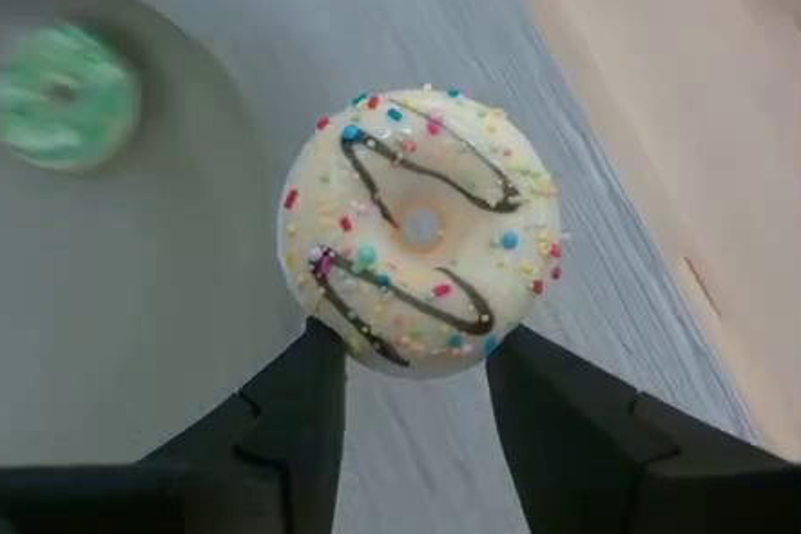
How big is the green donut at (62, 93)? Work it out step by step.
Actual span ≈ 4.7 cm
Edge pixels: (17, 155), (109, 48)
Apparent span = sqrt((109 - 17)^2 + (155 - 48)^2) = 141 px
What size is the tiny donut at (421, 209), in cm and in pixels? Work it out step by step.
Actual span ≈ 4.8 cm
Edge pixels: (318, 124), (517, 322)
Apparent span = sqrt((517 - 318)^2 + (322 - 124)^2) = 281 px
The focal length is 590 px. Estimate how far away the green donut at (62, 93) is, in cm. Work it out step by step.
Depth = focal length * actual span / apparent span = 590 * 4.7 / 141 = 19.7 cm
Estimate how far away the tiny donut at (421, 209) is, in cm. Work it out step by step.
Depth = focal length * actual span / apparent span = 590 * 4.8 / 281 = 10.1 cm
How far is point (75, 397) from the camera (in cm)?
19.5
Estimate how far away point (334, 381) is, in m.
0.09
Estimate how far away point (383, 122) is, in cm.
9.7
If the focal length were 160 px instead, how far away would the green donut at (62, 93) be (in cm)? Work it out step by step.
Depth = focal length * actual span / apparent span = 160 * 4.7 / 141 = 5.3 cm
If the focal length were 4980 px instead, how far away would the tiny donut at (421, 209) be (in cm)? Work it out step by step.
Depth = focal length * actual span / apparent span = 4980 * 4.8 / 281 = 85.1 cm
